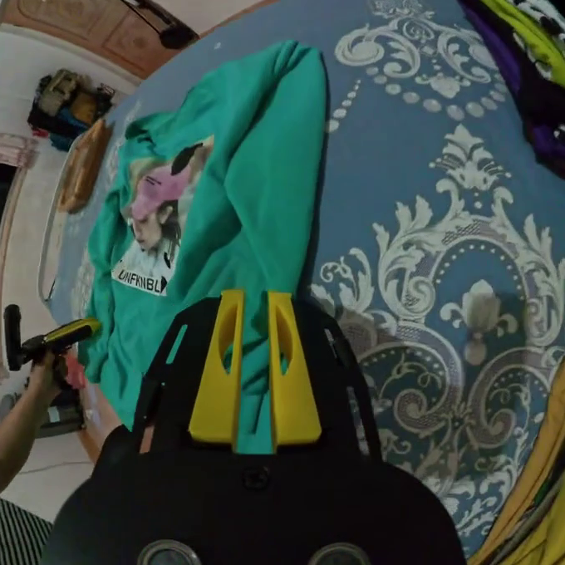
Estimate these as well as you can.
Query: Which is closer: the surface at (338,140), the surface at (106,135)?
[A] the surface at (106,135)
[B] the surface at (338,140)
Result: [B] the surface at (338,140)
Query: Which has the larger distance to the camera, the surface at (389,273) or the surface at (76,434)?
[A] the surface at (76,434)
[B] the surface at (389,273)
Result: [A] the surface at (76,434)
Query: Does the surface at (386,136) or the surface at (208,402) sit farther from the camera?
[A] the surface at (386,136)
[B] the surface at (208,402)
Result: [A] the surface at (386,136)
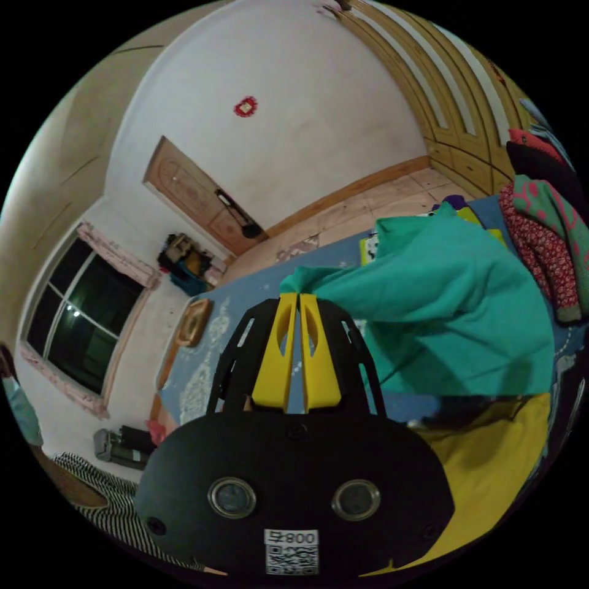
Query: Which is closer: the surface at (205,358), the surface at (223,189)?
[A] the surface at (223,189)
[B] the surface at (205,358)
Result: [B] the surface at (205,358)
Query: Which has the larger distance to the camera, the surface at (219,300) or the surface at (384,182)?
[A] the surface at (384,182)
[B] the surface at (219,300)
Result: [A] the surface at (384,182)
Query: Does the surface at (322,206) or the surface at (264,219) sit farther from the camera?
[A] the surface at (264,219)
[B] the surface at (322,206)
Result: [A] the surface at (264,219)
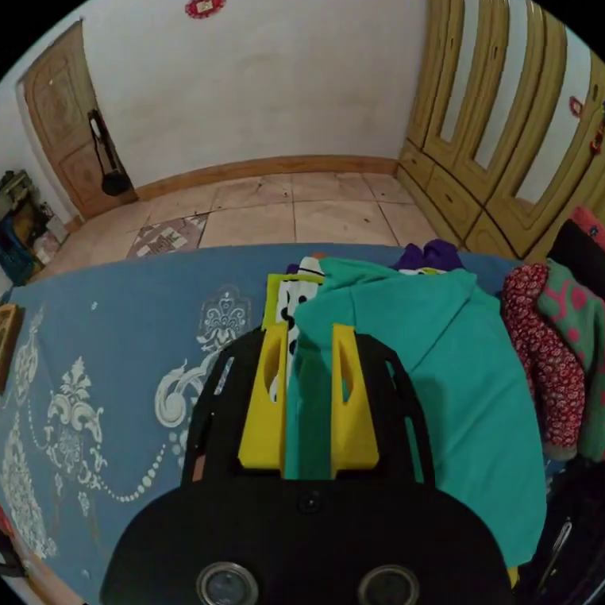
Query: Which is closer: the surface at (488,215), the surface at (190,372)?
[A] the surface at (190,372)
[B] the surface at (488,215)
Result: [A] the surface at (190,372)
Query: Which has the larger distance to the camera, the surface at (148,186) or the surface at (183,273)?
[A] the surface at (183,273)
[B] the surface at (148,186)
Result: [B] the surface at (148,186)
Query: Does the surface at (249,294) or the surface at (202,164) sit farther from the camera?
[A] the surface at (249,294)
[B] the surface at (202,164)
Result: [B] the surface at (202,164)
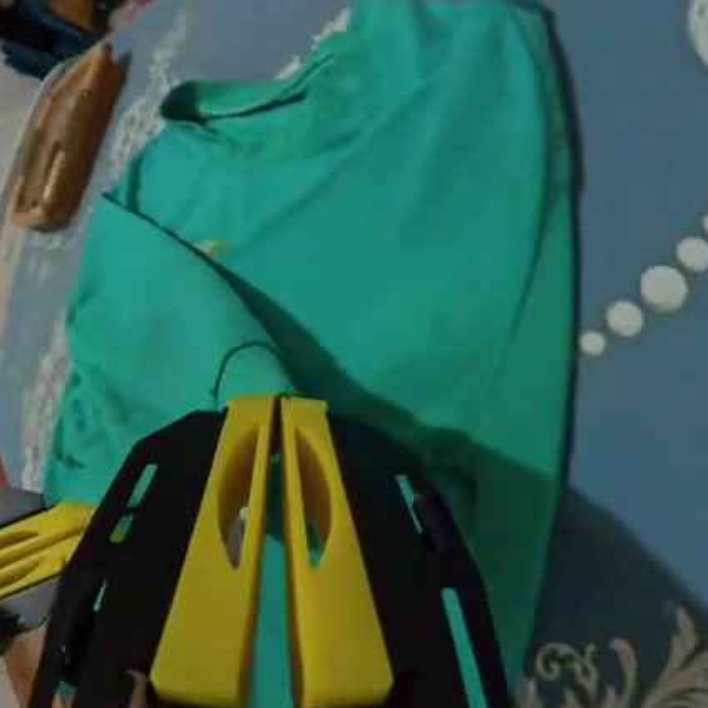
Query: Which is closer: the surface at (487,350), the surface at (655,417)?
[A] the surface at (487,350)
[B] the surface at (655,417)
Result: [B] the surface at (655,417)
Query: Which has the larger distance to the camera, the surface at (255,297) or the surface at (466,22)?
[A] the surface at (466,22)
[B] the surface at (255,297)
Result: [B] the surface at (255,297)
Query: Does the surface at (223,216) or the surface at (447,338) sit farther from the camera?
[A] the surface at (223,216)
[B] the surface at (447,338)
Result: [A] the surface at (223,216)
